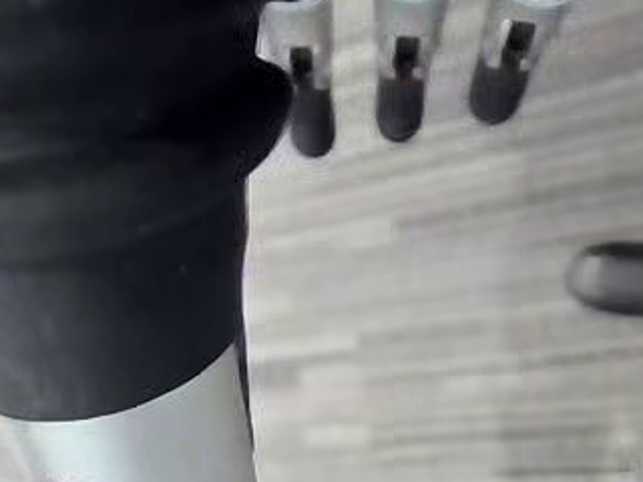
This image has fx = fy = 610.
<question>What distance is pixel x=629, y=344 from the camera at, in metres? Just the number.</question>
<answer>0.518</answer>
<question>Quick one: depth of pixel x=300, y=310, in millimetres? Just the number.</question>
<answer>663</answer>
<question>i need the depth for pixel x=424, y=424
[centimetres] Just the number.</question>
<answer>58.9</answer>
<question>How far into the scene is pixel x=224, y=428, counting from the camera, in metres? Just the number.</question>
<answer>0.065</answer>
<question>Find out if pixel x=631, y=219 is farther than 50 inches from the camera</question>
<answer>No.</answer>
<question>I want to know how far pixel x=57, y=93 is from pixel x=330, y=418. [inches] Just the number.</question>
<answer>24.6</answer>
